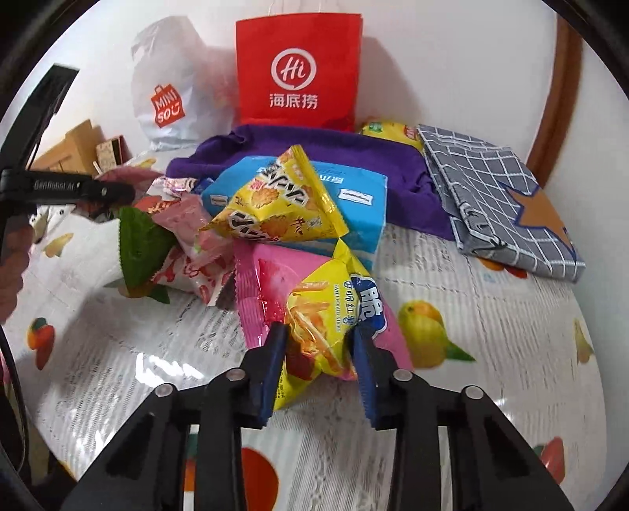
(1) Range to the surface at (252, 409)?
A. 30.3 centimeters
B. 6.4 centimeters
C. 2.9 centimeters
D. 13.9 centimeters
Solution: B. 6.4 centimeters
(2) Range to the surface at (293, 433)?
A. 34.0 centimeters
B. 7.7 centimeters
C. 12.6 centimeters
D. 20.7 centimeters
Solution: C. 12.6 centimeters
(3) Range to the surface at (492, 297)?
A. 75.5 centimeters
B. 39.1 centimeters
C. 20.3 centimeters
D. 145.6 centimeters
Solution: C. 20.3 centimeters
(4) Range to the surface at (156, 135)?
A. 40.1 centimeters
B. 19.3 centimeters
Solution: A. 40.1 centimeters
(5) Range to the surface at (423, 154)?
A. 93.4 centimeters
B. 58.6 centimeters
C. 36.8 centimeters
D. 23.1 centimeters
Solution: C. 36.8 centimeters
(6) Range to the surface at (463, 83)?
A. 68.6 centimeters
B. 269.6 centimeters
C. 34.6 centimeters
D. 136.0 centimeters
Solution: C. 34.6 centimeters
